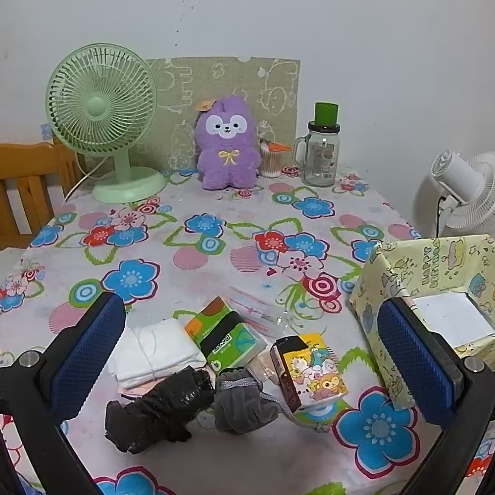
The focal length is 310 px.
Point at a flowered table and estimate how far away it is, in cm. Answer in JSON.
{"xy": [247, 253], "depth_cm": 45.2}
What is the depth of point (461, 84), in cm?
73.6
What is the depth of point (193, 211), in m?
0.568
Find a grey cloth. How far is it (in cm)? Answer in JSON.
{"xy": [244, 399], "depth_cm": 21.3}
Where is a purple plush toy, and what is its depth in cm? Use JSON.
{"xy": [227, 144], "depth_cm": 63.7}
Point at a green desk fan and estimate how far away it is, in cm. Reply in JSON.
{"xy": [103, 115], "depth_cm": 46.9}
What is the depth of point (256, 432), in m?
0.212
